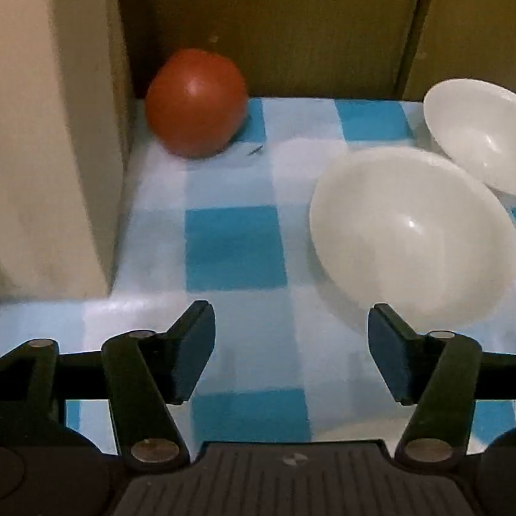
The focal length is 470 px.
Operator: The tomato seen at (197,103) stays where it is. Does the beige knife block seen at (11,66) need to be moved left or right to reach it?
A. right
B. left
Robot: A
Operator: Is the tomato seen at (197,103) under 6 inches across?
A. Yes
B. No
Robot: A
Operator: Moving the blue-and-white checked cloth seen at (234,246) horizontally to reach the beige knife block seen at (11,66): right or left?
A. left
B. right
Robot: A
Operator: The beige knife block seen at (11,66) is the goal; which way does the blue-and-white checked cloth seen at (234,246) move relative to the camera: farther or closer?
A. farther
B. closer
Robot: B
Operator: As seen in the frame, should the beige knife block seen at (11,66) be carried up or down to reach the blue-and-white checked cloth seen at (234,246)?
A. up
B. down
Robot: B
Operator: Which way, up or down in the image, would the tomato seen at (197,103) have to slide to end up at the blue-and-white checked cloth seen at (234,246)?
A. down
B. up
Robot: A
